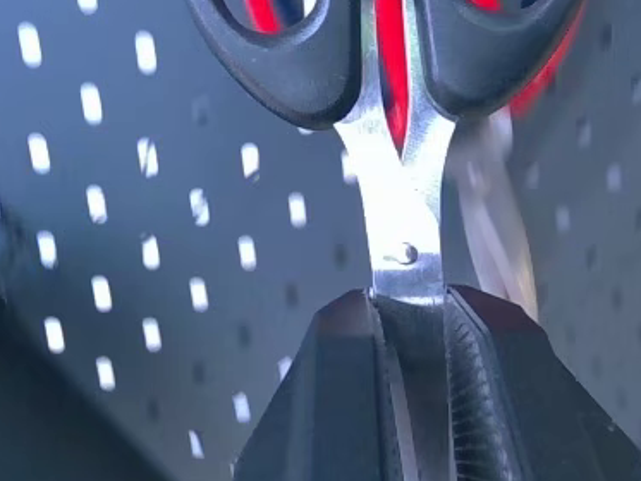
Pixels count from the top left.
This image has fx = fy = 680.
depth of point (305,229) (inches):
8.8
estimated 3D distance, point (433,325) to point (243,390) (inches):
6.6
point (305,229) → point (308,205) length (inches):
0.3
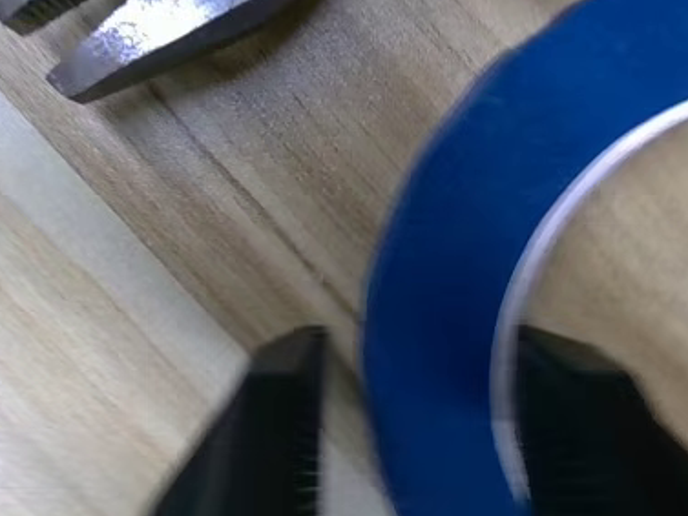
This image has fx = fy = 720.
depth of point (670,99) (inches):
4.1
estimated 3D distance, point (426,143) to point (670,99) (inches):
1.4
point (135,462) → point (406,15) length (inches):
3.2
